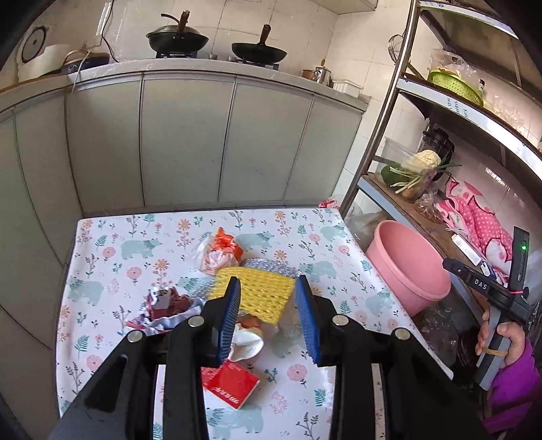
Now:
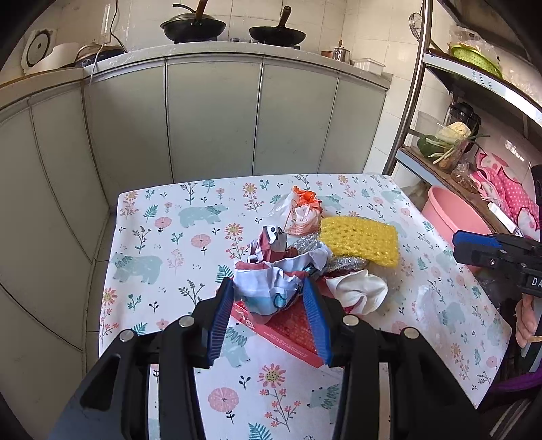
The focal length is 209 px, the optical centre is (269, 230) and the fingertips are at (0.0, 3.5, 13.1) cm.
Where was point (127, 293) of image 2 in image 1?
[77, 311]
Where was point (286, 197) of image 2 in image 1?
[206, 239]
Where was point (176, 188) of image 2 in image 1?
[122, 220]
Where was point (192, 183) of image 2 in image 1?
[136, 216]
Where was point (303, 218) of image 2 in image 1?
[215, 262]
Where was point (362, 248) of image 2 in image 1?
[244, 304]
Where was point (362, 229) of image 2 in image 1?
[254, 284]
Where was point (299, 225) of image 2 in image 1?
[212, 268]
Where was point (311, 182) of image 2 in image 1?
[245, 219]
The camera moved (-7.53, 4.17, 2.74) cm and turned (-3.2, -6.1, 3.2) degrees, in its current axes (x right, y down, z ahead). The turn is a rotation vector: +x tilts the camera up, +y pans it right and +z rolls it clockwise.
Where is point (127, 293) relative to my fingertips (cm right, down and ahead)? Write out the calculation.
Same point in image 1: (77, 311)
Lens distortion: too large to triangulate
Depth by eye ≈ 16.2 cm
Right of the camera ≈ -13.8 cm
Down from the camera ≈ 6.1 cm
Offset = (right, down, depth) - fingertips = (-13.8, 6.1, 16.2) - (0.0, 3.5, 13.1) = (-13.8, 2.6, 3.1) cm
Would closing now pinch that exact spot? no
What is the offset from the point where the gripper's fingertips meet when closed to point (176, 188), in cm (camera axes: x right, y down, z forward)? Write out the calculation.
Same point in image 1: (122, 220)
Lens distortion: too large to triangulate
Depth by eye ≈ 27.7 cm
Right of the camera ≈ -13.5 cm
Down from the camera ≈ -6.1 cm
Offset = (right, down, depth) - fingertips = (-13.5, -6.1, 27.7) - (0.0, 3.5, 13.1) = (-13.5, -9.6, 14.6) cm
Would closing now pinch that exact spot? no
